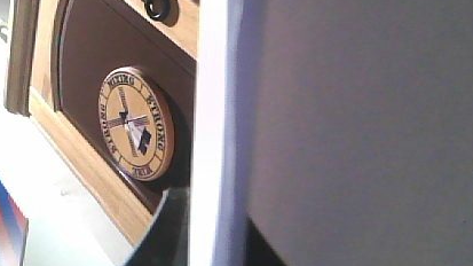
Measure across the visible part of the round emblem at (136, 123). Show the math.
True span ≈ 18.2 cm
Edge pixels: (122, 68), (150, 179)
Span in the image = √((150 - 122)² + (179 - 68)²) = 114 px
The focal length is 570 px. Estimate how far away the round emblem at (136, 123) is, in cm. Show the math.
Depth = focal length × true span / span in the image = 570 × 18.2 / 114 = 91.0 cm
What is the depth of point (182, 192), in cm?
11.3
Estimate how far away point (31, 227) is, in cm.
142.3
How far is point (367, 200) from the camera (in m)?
0.28
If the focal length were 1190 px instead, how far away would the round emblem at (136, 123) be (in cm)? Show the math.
Depth = focal length × true span / span in the image = 1190 × 18.2 / 114 = 190.0 cm
